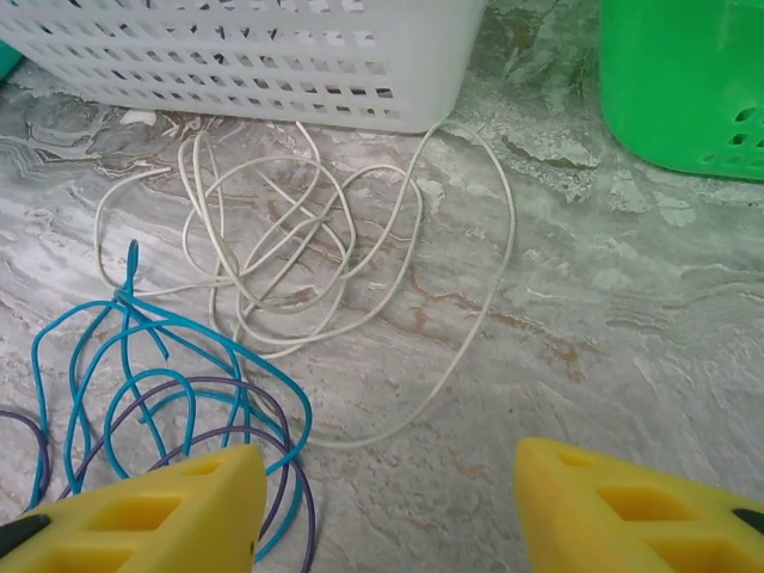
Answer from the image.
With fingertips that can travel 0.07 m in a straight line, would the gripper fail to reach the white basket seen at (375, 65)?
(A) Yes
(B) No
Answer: (A) Yes
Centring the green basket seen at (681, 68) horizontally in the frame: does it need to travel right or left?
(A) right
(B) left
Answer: (B) left
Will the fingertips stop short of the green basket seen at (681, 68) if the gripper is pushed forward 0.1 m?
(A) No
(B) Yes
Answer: (A) No
